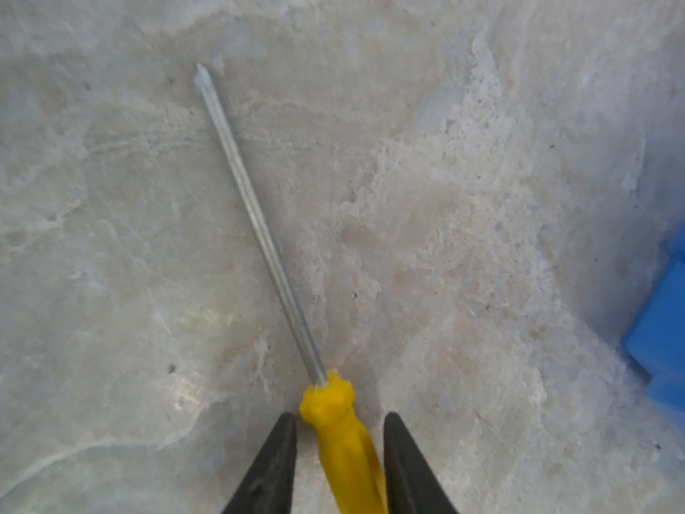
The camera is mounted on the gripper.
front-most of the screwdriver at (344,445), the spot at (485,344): the screwdriver at (344,445)
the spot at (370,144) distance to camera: 96 millimeters
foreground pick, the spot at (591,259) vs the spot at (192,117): the spot at (192,117)
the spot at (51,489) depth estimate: 85 millimeters
